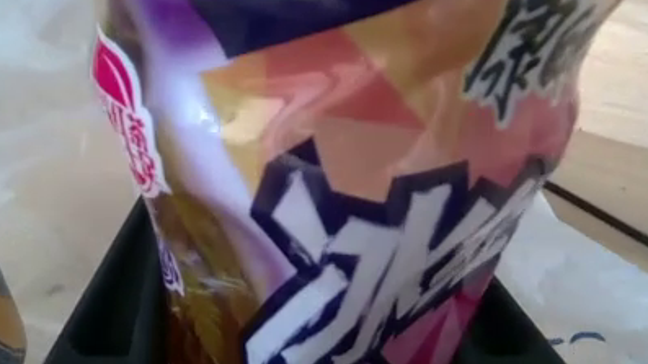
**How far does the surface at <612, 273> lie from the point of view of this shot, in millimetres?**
It's 238 mm away.

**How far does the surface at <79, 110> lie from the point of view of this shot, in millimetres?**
It's 277 mm away.

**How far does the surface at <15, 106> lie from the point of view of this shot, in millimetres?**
It's 263 mm away.

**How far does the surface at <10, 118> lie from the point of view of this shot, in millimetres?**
It's 261 mm away.

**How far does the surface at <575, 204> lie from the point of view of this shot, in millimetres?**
It's 311 mm away.

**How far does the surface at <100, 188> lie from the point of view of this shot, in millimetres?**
It's 236 mm away.

